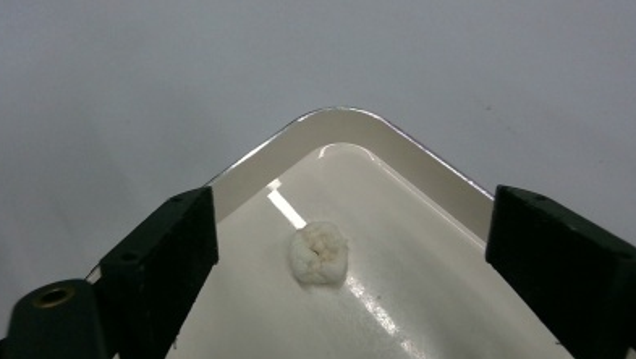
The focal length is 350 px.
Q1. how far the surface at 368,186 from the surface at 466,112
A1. 2.6 inches

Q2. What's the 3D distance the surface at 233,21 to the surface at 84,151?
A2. 4.9 inches

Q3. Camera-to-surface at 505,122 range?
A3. 6.7 inches

